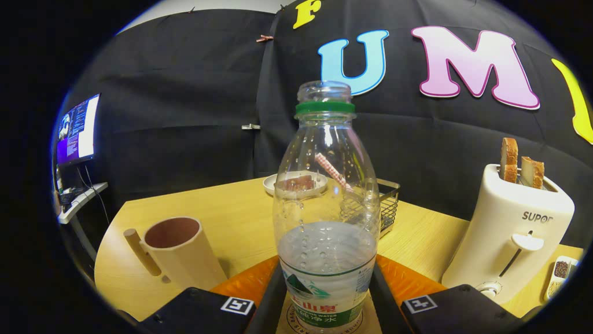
**Camera distance of the desk at (231, 206)?**
46.2 cm

**How far back from the lens is the bottle at (327, 206)?**
8.6 cm

**Estimate the real-world distance between the bottle at (327, 206) and the cup at (179, 249).**
15.7 cm

**Range to the cup at (179, 249)?**
14.1 cm

**Depth check: which is nearer the camera, the point at (477, 150) or the point at (313, 268)?**
The point at (313, 268)

**does the point at (220, 81) sit further than 200 cm away from the lens
Return a boolean.**
False

